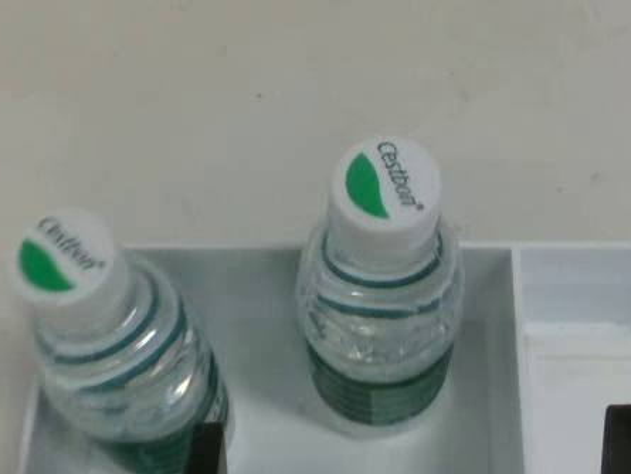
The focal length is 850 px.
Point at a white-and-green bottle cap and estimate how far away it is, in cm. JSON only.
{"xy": [387, 183], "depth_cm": 24.3}
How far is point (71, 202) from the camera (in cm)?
48.2
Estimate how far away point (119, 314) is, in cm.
25.9
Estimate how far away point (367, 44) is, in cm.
50.9
